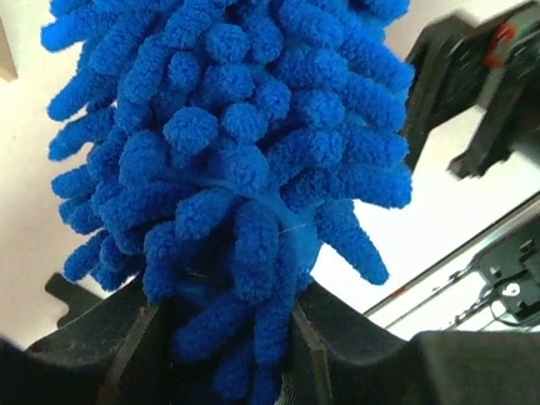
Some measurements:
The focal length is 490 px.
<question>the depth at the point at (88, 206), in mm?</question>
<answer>121</answer>
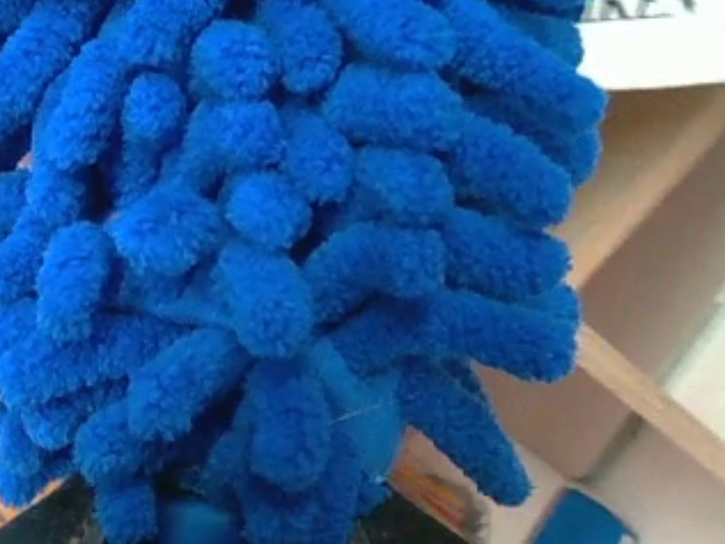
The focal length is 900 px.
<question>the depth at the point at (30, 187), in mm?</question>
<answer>99</answer>
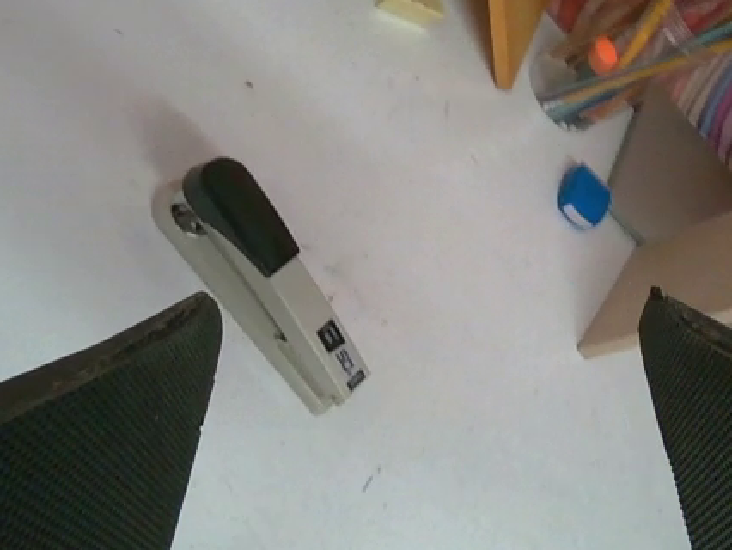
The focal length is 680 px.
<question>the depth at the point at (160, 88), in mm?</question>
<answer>401</answer>
